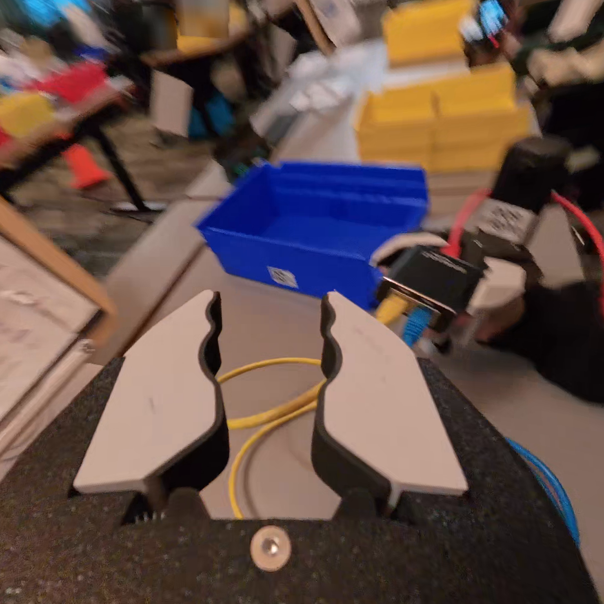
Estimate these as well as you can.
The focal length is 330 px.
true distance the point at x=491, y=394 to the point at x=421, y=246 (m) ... 0.203
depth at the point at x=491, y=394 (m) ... 0.357
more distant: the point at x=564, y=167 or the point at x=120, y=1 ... point at x=120, y=1
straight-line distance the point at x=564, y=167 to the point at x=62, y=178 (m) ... 4.230
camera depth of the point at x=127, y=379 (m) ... 0.079
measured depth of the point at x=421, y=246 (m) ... 0.254
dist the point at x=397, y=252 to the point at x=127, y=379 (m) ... 0.229
